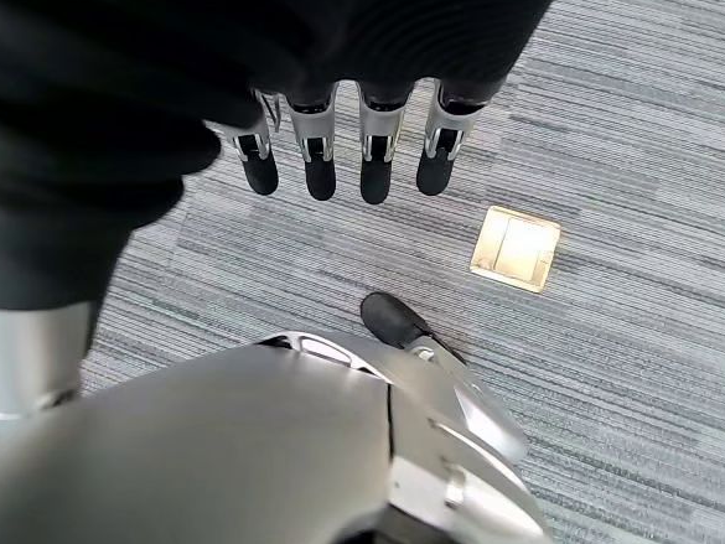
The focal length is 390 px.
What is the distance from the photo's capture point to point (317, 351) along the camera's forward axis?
0.174 metres

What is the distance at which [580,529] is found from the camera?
521 mm

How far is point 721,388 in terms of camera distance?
0.531 meters

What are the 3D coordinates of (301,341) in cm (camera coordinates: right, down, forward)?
(-2.9, 3.3, 18.1)

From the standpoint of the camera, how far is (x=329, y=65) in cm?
6.2

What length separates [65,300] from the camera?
76mm

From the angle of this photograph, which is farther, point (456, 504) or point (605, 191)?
point (605, 191)

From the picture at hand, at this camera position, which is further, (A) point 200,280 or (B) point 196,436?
(A) point 200,280

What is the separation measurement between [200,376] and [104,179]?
0.284 feet

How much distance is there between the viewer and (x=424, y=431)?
0.114 meters

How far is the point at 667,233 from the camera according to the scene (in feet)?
1.838

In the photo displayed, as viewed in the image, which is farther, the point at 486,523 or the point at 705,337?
the point at 705,337

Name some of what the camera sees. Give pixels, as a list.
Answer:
- floor socket plate (516, 247)

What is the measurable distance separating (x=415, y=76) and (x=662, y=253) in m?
0.629

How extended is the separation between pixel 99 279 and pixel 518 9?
3.56 inches

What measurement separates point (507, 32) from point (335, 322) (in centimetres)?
51.9

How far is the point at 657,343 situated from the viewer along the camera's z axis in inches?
21.45

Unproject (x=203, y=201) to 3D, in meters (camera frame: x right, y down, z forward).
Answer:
(-0.252, -0.112, 0.617)
